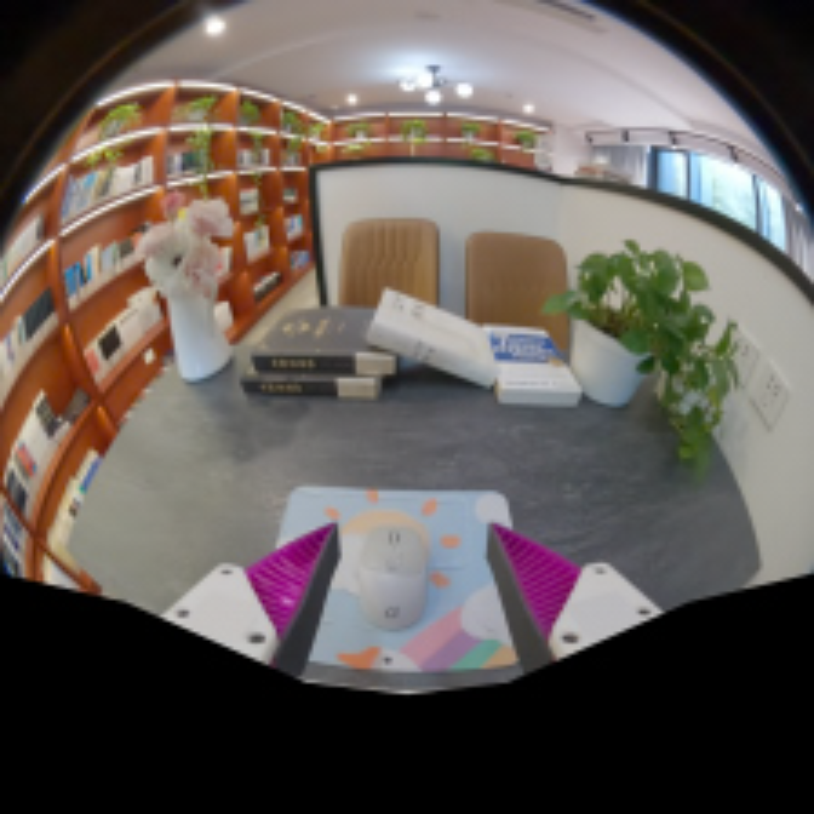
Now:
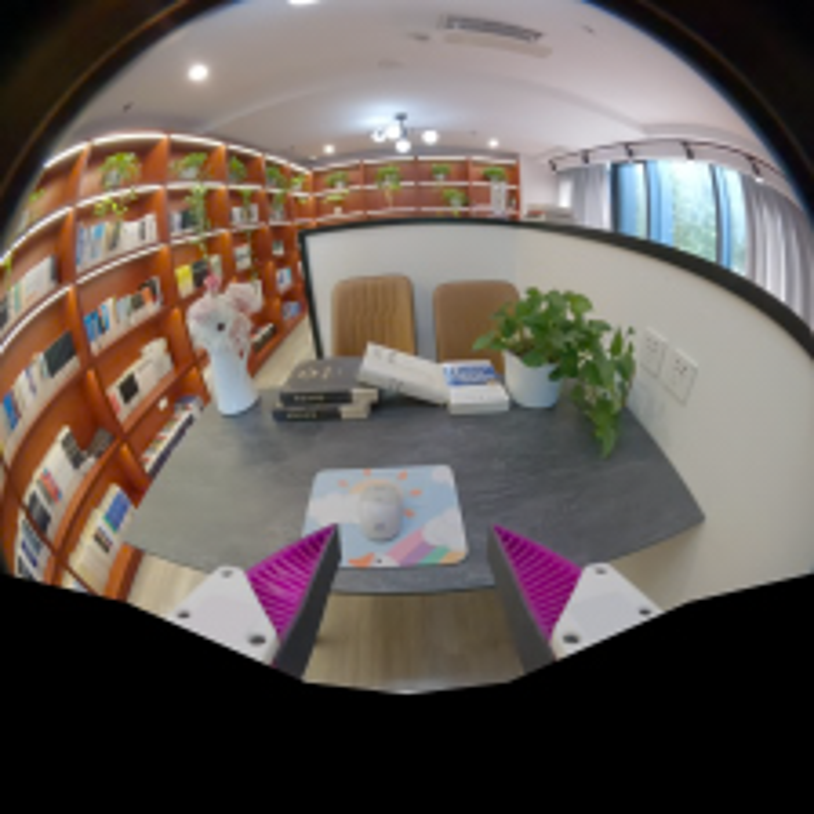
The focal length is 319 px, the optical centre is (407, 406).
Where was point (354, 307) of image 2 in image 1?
[368, 252]
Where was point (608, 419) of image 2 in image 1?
[702, 437]
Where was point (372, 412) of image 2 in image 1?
[384, 390]
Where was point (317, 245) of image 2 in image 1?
[329, 181]
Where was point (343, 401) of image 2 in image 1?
[342, 371]
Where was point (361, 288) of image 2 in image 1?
[378, 231]
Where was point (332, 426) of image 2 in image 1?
[324, 408]
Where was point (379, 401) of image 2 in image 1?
[396, 374]
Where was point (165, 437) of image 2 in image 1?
[149, 395]
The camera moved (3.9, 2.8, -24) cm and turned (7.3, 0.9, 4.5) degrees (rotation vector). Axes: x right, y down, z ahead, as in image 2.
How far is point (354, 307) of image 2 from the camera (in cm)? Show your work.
Match in image 1: (368, 252)
Lens distortion: too large to triangulate
Estimated depth ~ 152.3 cm
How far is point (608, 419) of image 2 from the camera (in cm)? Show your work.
Match in image 1: (702, 437)
Lens distortion: too large to triangulate
Estimated depth ~ 56.0 cm
